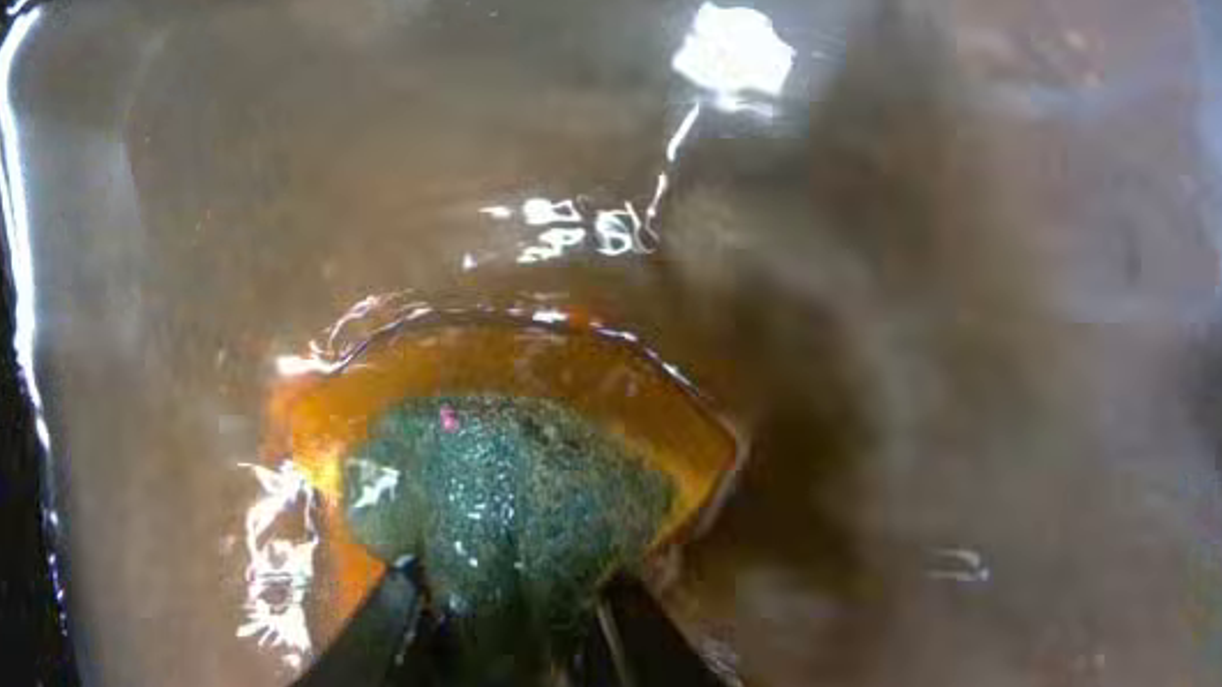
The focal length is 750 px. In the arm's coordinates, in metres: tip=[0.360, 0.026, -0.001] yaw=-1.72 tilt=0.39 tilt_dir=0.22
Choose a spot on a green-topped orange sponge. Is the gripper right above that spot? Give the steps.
Green-topped orange sponge: at (515, 489)
Spot straight below the gripper: (506, 566)
Offset right in the picture ≈ 0.004 m
Offset up in the picture ≈ 0.016 m
Picture right, in the arm's axes = (cos(yaw), sin(yaw)) = (cos(-1.72), sin(-1.72)) = (-0.149, -0.989)
Picture up, in the arm's axes = (-sin(yaw), cos(yaw)) = (0.989, -0.149)
Move = offset right * picture right + offset up * picture up = 0.004 * (-0.149, -0.989) + 0.016 * (0.989, -0.149) = (0.015, -0.006) m
Target = tip + move = (0.360, 0.026) + (0.015, -0.006) = (0.375, 0.020) m
Distance to move = sqrt(0.015^2 + (-0.006)^2) = 0.016 m
Lined up (within 0.02 m)? 0.016 < 0.02, so yes
